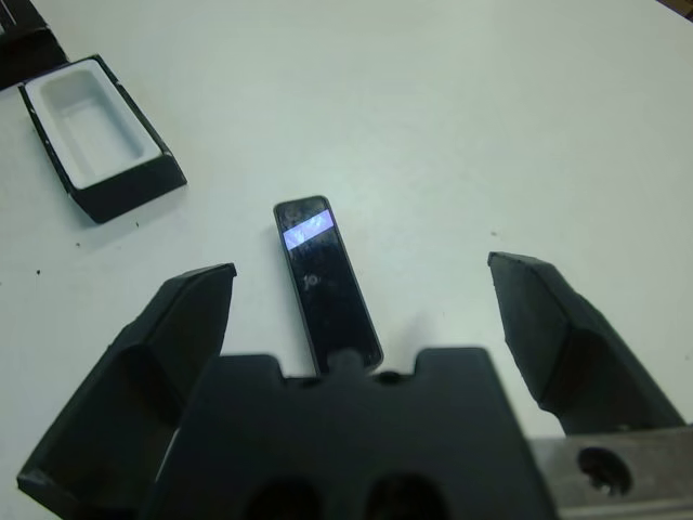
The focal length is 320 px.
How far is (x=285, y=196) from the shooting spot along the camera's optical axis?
0.608ft

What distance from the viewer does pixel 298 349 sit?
14.7cm

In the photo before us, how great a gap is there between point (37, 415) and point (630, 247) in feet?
1.005

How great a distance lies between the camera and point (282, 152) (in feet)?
0.657

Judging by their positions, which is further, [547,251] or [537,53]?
[537,53]

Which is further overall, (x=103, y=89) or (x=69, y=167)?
(x=103, y=89)

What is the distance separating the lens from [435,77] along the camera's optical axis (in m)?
0.246

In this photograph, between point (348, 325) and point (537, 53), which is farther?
point (537, 53)

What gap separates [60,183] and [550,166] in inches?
11.71

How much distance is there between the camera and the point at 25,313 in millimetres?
143

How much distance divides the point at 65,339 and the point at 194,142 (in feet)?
0.422

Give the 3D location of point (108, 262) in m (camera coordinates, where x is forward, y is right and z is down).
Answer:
(0.158, -0.123, -0.008)

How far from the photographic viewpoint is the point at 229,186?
18.5 cm

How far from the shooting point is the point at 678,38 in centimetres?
31.7

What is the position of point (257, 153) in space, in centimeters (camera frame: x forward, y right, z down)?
(19.9, -6.2, -7.7)

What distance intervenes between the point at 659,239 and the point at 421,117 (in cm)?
16.9

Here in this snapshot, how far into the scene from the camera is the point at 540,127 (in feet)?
0.755

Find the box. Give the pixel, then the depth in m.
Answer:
(100, 132), 0.189 m
